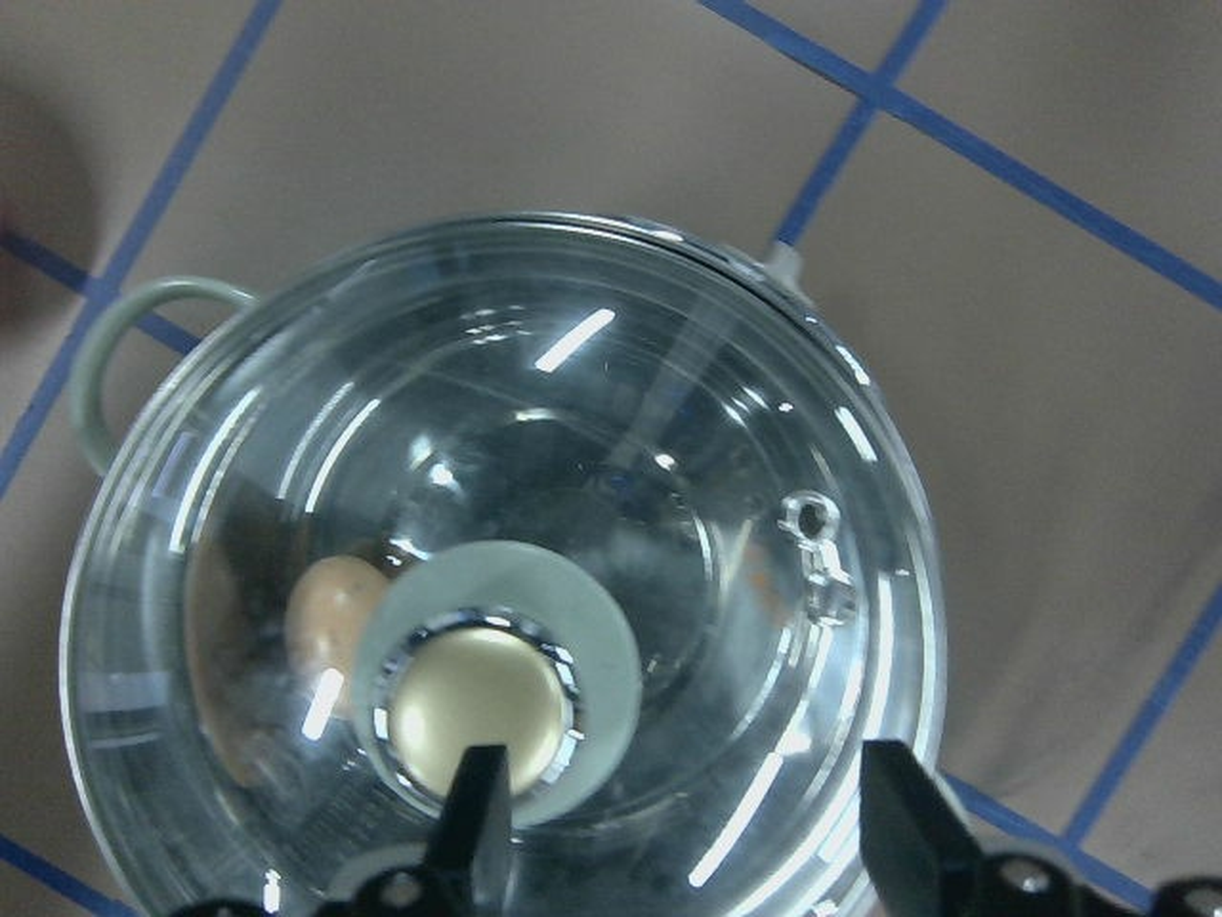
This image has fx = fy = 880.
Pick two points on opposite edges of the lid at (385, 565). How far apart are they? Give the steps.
True span ≈ 22.9 cm
Edges: (75, 565), (936, 565)
Span in pixels = 936 - 75 = 861 px
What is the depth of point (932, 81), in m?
0.361
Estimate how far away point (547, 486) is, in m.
0.329
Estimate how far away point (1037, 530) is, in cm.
36.5
